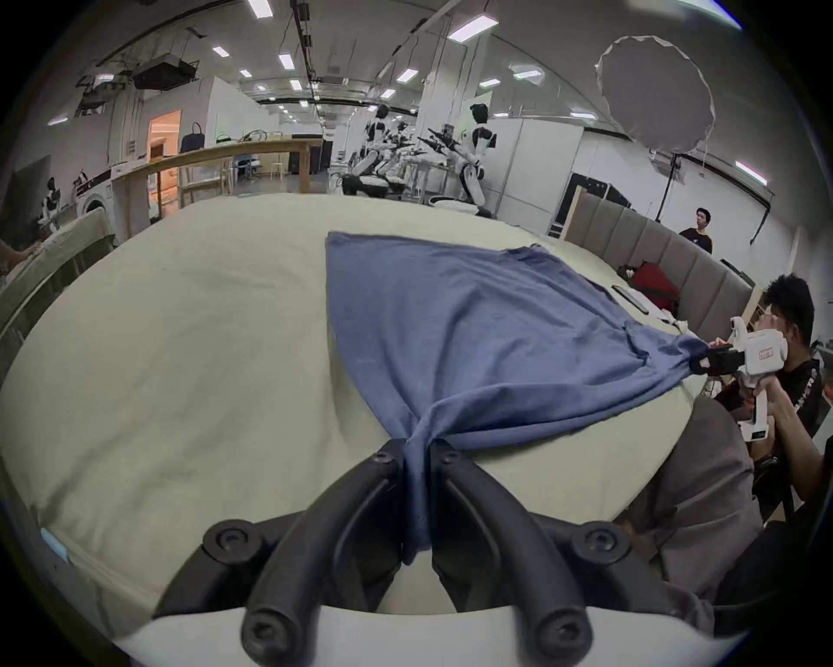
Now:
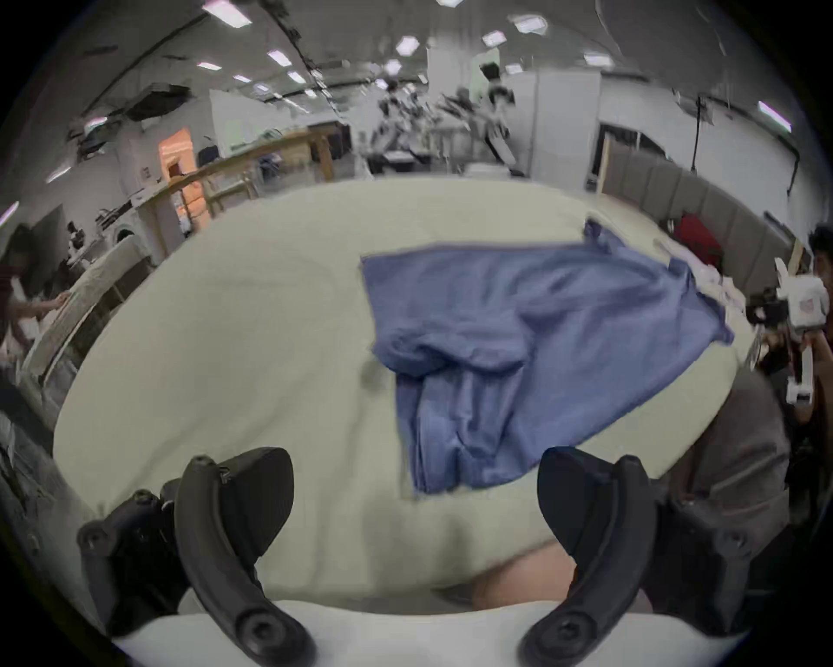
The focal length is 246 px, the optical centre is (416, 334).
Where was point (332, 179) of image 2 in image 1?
[306, 192]
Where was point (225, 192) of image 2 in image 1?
[199, 185]
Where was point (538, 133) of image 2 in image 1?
[511, 178]
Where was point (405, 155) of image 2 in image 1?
[380, 181]
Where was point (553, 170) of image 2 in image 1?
[520, 214]
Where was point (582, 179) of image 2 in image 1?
[546, 225]
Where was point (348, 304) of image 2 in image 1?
[298, 315]
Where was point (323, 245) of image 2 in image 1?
[283, 251]
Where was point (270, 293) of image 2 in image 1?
[219, 292]
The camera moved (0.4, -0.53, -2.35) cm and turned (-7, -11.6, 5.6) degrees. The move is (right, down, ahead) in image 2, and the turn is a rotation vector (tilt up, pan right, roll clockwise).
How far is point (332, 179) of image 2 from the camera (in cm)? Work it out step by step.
Same point in image 1: (306, 192)
Lens distortion: too large to triangulate
Depth by eye ≈ 146.8 cm
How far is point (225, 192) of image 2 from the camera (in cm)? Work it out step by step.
Same point in image 1: (199, 185)
Lens distortion: too large to triangulate
Depth by eye ≈ 187.3 cm
